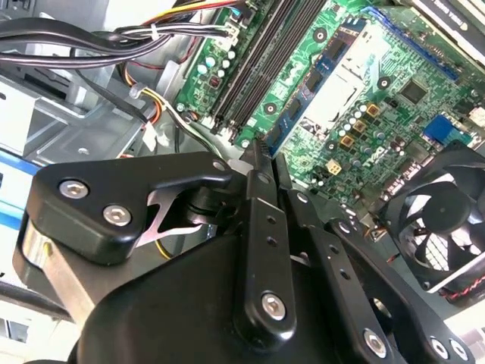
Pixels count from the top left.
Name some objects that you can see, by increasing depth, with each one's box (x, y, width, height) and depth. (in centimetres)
- black cable bundle: [0, 17, 227, 52], 20.3 cm
- black cooling fan: [380, 142, 105, 157], 22.9 cm
- green motherboard: [177, 0, 308, 218], 27.5 cm

